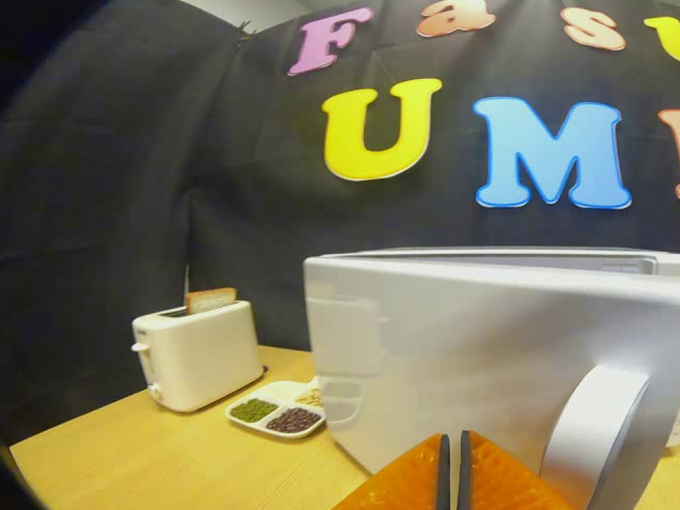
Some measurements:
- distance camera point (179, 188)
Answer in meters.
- 0.951 meters.
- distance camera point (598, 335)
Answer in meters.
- 0.096 meters.
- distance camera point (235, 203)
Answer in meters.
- 0.930 meters.
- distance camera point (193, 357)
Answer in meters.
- 0.484 meters.
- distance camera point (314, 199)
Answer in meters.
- 0.828 meters.
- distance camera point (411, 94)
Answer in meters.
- 0.748 meters.
